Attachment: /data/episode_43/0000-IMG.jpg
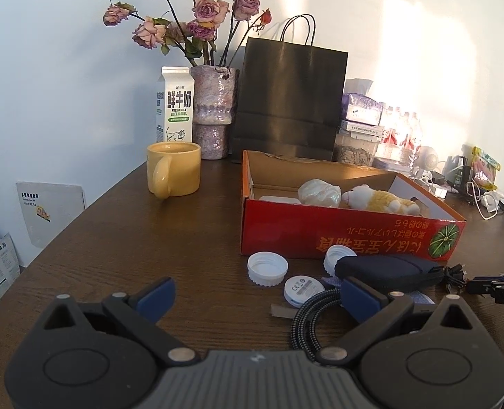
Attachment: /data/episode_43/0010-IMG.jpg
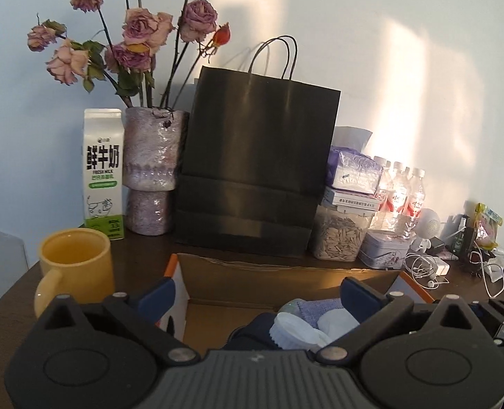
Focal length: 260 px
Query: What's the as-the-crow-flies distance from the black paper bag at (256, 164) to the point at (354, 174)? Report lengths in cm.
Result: 17.7 cm
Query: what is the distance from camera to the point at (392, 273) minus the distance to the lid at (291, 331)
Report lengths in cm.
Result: 15.4 cm
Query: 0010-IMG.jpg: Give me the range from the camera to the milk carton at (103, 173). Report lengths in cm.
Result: 38.2 cm
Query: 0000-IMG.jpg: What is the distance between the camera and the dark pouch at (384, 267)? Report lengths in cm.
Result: 21.2 cm
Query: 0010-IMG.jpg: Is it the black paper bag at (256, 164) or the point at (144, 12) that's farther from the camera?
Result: The black paper bag at (256, 164)
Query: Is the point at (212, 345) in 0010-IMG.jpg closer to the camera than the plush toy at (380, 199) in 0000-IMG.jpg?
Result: Yep
